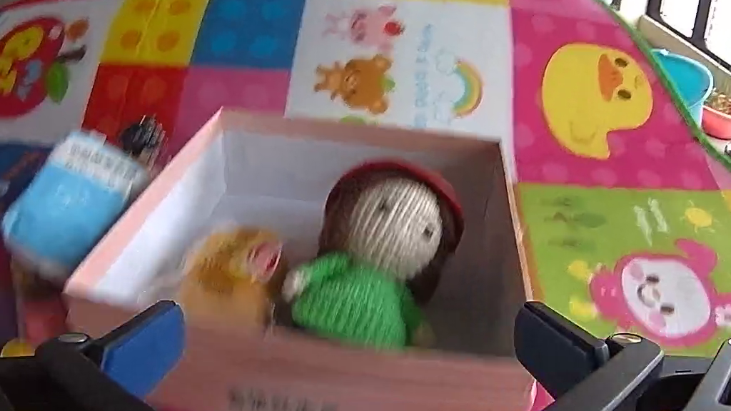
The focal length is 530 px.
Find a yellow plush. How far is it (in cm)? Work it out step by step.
Pixel: (233, 270)
Endpoints: (182, 271), (279, 280)
Size in pixels = sqrt((279 - 182)^2 + (280 - 271)^2) = 97 px
Physical size ≈ 5.0 cm
Depth = focal length * physical size / size in pixels = 530 * 5.0 / 97 = 27.3 cm
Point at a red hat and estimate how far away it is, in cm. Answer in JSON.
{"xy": [417, 173], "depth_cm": 28.8}
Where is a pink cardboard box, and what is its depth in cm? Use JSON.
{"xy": [269, 362], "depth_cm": 19.5}
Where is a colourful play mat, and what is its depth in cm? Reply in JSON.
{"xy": [626, 198], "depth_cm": 39.9}
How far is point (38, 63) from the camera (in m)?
0.489
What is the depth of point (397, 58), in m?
0.473
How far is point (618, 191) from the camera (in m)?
0.407
